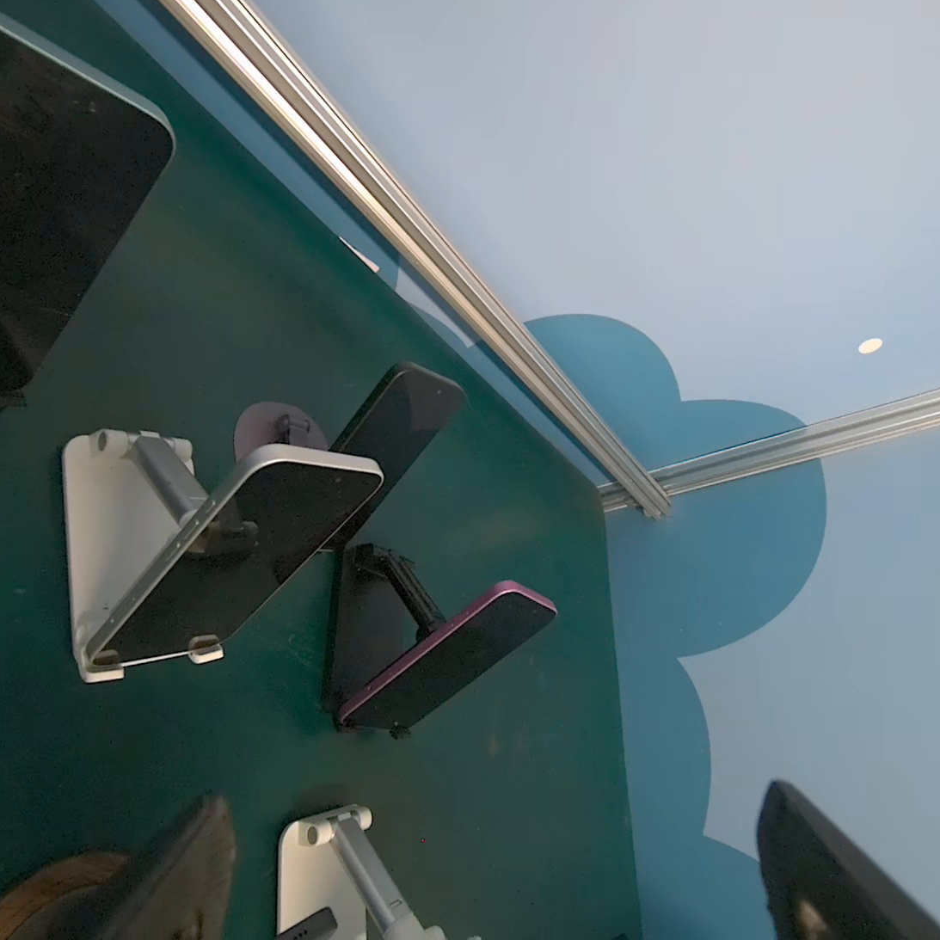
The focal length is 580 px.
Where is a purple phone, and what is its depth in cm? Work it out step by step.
Location: (436, 669)
Edges: (357, 728), (536, 593)
Size in pixels = √((536 - 357)² + (728 - 593)²) = 224 px
True size ≈ 14.9 cm
Distance from the camera = focal length · true size / size in pixels = 580 · 14.9 / 224 = 38.6 cm
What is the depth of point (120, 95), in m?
0.183
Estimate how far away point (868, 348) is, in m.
0.678
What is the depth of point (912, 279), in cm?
58.7
